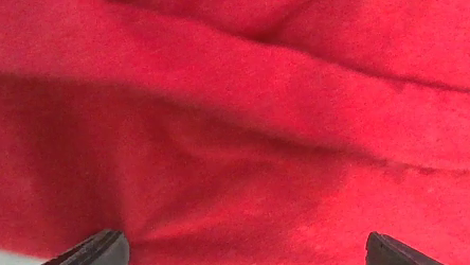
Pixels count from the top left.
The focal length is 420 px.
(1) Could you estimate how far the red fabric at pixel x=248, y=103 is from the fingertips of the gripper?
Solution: About 5.0 centimetres from the red fabric at pixel x=248, y=103.
